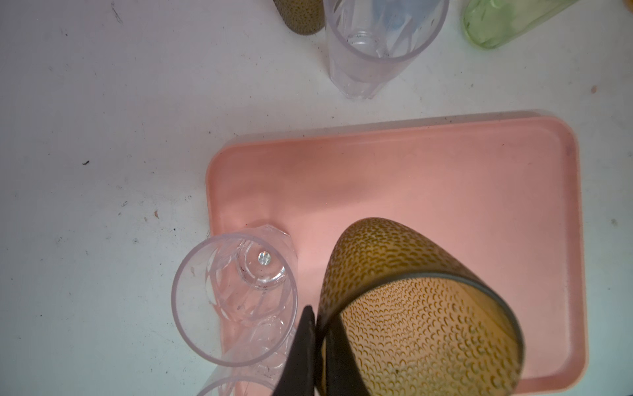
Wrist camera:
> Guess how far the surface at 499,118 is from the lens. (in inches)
9.3
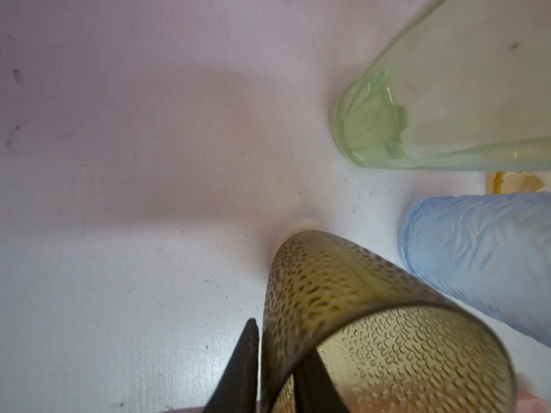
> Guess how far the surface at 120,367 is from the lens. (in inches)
5.4
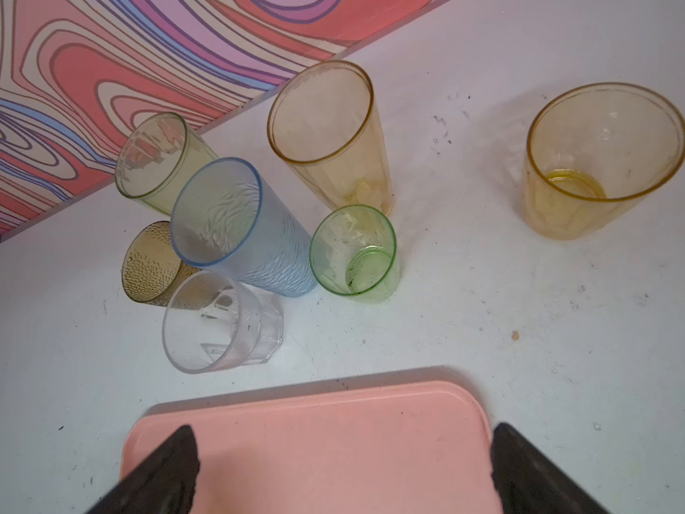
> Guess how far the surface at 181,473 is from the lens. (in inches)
3.3
